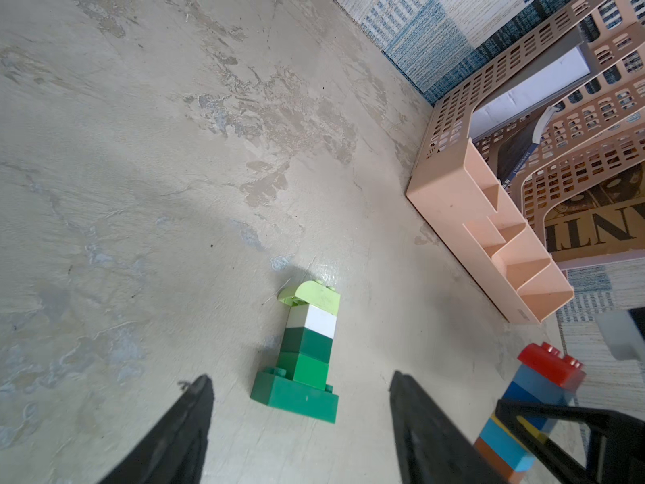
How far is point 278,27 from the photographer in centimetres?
35.1

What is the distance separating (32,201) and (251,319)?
163mm

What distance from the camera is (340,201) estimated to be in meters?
0.332

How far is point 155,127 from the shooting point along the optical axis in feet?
0.718

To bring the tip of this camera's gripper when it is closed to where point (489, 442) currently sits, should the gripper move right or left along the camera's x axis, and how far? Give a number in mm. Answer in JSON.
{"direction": "right", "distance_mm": 149}

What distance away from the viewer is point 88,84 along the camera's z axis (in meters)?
0.196

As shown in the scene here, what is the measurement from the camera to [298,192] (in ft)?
0.966

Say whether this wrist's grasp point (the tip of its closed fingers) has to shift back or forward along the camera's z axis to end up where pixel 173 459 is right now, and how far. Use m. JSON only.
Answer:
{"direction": "back", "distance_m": 0.031}

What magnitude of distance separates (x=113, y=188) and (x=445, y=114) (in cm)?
53.3

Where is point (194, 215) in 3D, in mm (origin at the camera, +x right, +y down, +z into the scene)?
(-107, -21, 219)

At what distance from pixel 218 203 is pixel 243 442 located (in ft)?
0.580

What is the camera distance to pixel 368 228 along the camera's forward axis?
0.350 m

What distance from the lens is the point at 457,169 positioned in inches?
14.22

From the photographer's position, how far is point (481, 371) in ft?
1.372

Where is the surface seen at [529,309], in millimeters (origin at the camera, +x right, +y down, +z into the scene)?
(338, 103, 468)

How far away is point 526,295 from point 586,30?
16.50 inches

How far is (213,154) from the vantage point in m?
0.245

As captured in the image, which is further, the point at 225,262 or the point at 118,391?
the point at 225,262

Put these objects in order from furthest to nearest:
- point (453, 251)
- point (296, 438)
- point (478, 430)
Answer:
1. point (453, 251)
2. point (478, 430)
3. point (296, 438)

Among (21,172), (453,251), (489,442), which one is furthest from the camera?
(453,251)

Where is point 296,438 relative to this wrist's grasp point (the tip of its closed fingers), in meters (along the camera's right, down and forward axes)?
(-0.017, 0.101, 0.127)

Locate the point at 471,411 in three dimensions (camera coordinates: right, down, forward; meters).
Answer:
(0.196, 0.211, 0.377)

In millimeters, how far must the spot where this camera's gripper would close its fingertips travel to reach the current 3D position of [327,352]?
134

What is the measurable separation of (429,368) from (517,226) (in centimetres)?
25.5

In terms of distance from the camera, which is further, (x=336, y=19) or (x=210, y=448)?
(x=336, y=19)

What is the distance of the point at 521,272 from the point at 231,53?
20.73 inches
